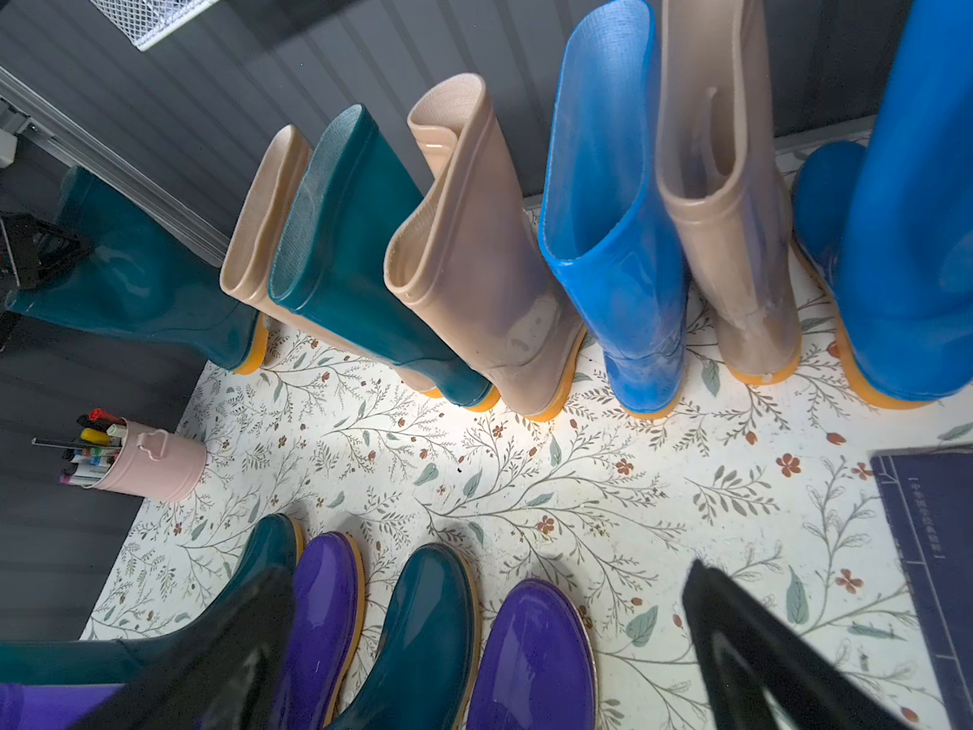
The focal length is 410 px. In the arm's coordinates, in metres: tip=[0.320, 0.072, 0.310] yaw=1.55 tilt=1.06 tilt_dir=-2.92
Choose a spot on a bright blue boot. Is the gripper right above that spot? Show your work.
Bright blue boot: pixel (948, 221)
Spot straight below the gripper: (647, 617)
Offset right in the picture ~ 0.204 m
Offset up in the picture ~ 0.169 m
Picture right, in the arm's axes = (cos(yaw), sin(yaw)) = (cos(1.55), sin(1.55)) = (0.021, 1.000)
Picture up, in the arm's axes = (-sin(yaw), cos(yaw)) = (-1.000, 0.021)
Move = offset right * picture right + offset up * picture up = 0.204 * (0.021, 1.000) + 0.169 * (-1.000, 0.021) = (-0.165, 0.208) m
Target = tip + move = (0.320, 0.072) + (-0.165, 0.208) = (0.155, 0.280) m
Length of the move = sqrt((-0.165)**2 + 0.208**2) = 0.265 m
Lined up (within 0.02 m)? 0.265 >= 0.02, so no
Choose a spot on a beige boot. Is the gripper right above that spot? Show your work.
Beige boot: pixel (466, 269)
Spot straight below the gripper: (647, 617)
Offset right in the picture ~ -0.047 m
Offset up in the picture ~ 0.163 m
Picture right, in the arm's axes = (cos(yaw), sin(yaw)) = (cos(1.55), sin(1.55)) = (0.021, 1.000)
Picture up, in the arm's axes = (-sin(yaw), cos(yaw)) = (-1.000, 0.021)
Move = offset right * picture right + offset up * picture up = -0.047 * (0.021, 1.000) + 0.163 * (-1.000, 0.021) = (-0.164, -0.044) m
Target = tip + move = (0.320, 0.072) + (-0.164, -0.044) = (0.156, 0.028) m
Length of the move = sqrt((-0.164)**2 + (-0.044)**2) = 0.170 m
Lined up (within 0.02 m)? 0.170 >= 0.02, so no
